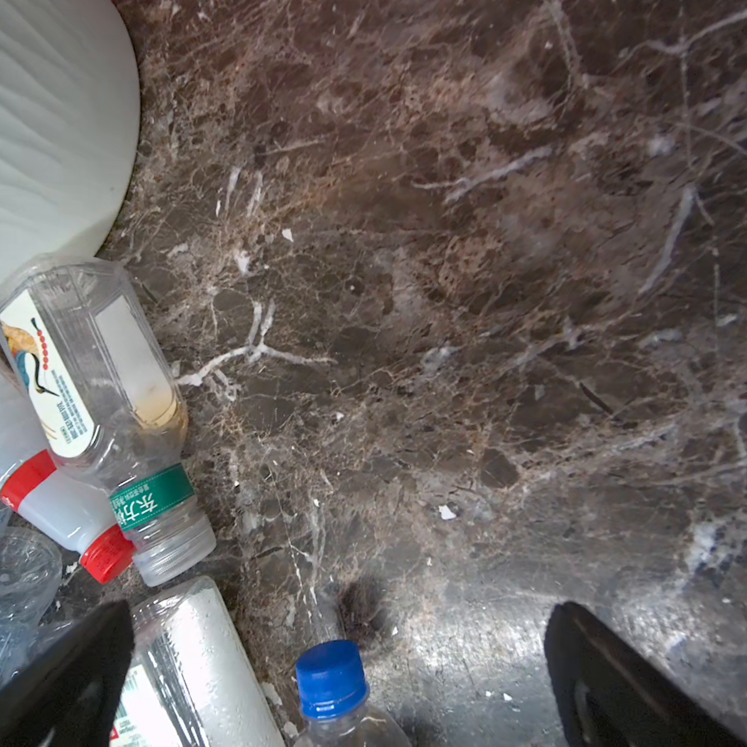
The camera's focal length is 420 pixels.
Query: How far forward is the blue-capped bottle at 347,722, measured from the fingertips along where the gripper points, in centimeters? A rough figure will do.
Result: 4 cm
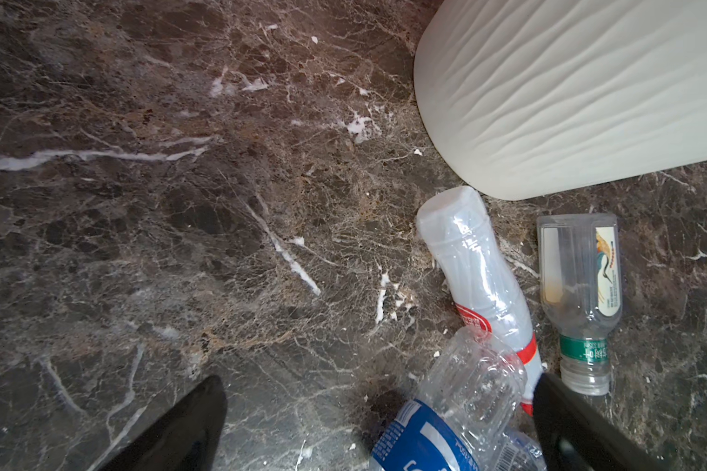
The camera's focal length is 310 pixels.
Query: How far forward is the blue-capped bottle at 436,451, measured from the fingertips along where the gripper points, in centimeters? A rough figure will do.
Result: 5 cm
